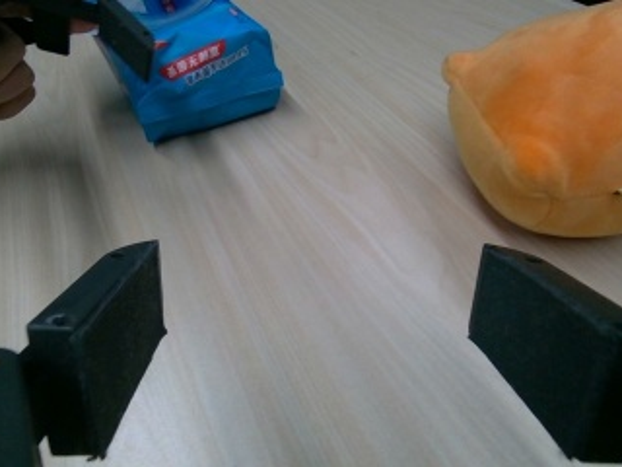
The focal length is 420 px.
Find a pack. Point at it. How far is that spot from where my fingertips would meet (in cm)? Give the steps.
Where the fingertips would meet: pixel (309, 258), depth ~ 11.2 cm
Pack: pixel (205, 67), depth ~ 28.8 cm
Forward = object depth - fingertip depth = 28.8 - 11.2 = 17.6 cm
Right of the fingertips ~ -5.7 cm
Down from the fingertips ~ -12.0 cm
Distance = sqrt(forward**2 + right**2 + down**2) = sqrt(17.6**2 + (-5.7)**2 + (-12.0)**2) = 22.1 cm
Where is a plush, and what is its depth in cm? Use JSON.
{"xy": [574, 125], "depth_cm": 18.3}
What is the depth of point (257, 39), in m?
0.297
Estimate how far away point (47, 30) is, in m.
0.220
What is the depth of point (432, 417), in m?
0.181
